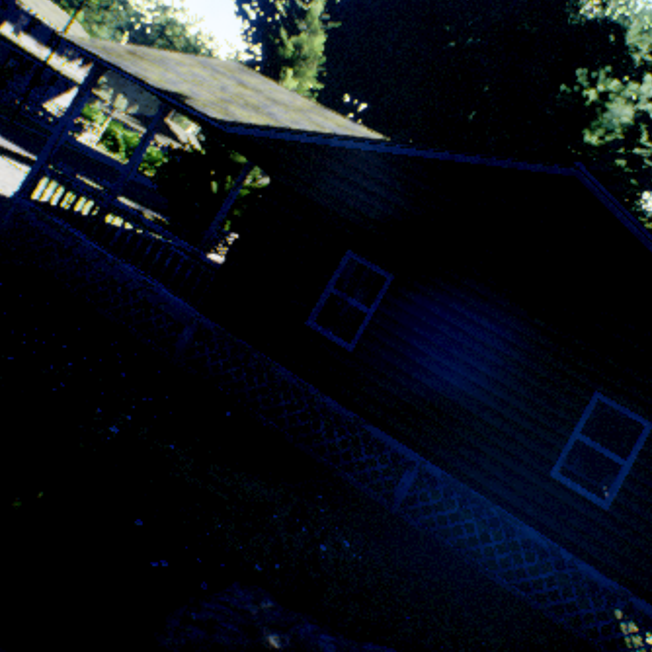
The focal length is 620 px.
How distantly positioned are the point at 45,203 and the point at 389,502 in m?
9.96

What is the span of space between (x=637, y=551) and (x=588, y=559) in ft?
2.53

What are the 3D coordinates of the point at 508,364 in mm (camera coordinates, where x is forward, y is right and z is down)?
(10614, 3203, 625)

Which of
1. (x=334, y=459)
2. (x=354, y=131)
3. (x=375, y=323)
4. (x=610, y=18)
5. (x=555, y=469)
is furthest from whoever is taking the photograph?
(x=610, y=18)

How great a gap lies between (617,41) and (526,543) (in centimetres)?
4890

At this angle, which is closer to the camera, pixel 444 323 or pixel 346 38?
pixel 444 323

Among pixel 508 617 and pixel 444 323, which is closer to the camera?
pixel 508 617

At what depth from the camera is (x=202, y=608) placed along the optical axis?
617 centimetres

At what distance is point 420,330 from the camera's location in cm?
1112

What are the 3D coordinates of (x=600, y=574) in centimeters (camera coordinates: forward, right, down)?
(997, 440, 389)

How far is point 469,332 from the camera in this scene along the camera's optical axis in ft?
35.6

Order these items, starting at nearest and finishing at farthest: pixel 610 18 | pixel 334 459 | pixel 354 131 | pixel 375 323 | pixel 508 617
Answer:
pixel 508 617 → pixel 375 323 → pixel 334 459 → pixel 354 131 → pixel 610 18

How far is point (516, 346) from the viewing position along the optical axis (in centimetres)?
1058

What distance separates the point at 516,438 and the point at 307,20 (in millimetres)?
25480

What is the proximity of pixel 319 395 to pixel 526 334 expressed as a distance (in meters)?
3.83

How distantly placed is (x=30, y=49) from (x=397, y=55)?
3263cm

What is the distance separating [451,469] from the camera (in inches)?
428

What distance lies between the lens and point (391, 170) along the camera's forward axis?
11.4m

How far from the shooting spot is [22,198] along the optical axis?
13.9 metres

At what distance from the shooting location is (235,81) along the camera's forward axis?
1581 centimetres

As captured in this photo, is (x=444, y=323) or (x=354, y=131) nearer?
(x=444, y=323)

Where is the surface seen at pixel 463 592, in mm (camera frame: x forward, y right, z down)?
(9579, 2108, 3870)

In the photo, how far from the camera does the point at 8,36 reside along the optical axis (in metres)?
53.6
